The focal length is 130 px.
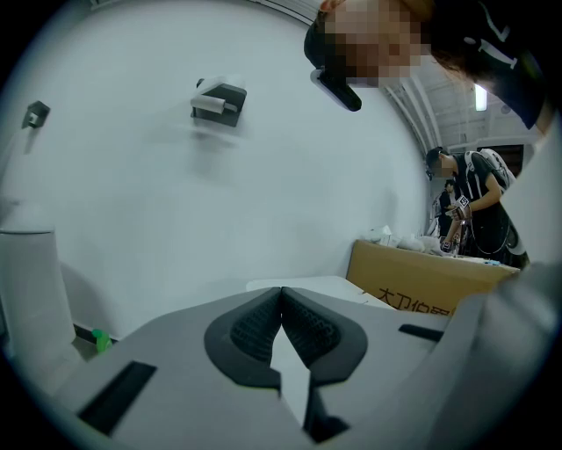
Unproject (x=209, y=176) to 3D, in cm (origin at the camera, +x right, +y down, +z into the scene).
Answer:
(-24.8, -16.0, 41.4)

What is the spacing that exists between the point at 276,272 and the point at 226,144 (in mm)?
543

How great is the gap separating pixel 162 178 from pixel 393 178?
152.7cm

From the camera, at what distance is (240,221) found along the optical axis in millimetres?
469

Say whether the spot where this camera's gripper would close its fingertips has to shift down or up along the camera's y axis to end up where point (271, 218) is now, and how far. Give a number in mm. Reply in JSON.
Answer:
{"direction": "up", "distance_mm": 70}

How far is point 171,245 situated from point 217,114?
502mm

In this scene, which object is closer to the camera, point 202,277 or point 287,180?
point 202,277

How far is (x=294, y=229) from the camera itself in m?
0.56

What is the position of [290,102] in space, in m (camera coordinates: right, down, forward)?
(0.043, -0.575, 0.506)

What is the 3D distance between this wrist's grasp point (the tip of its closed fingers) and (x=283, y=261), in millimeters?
457

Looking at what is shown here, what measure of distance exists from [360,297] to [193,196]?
0.64m

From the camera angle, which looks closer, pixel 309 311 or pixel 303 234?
pixel 309 311

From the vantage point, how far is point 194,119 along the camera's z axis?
364 millimetres

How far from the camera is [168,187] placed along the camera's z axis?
1.179ft

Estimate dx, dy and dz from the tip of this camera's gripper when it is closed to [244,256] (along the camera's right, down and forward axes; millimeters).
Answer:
(-146, 74, 374)

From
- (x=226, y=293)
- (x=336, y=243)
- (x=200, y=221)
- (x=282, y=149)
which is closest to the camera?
(x=200, y=221)

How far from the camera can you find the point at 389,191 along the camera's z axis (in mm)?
898

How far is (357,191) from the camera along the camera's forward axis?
71.8 cm

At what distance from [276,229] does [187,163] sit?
0.41 metres

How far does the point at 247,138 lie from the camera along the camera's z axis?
0.45 meters

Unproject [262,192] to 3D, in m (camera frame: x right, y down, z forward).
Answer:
(-0.072, -0.113, 0.494)

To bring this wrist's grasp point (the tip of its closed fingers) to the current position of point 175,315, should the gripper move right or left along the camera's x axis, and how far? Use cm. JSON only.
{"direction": "left", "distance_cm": 6.8}

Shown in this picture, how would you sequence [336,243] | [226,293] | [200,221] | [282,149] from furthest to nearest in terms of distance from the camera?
[336,243] → [282,149] → [226,293] → [200,221]

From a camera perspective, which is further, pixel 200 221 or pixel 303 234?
pixel 303 234

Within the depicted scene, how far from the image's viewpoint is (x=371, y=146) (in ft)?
2.52

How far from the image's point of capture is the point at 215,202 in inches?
16.94

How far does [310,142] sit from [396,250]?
657mm
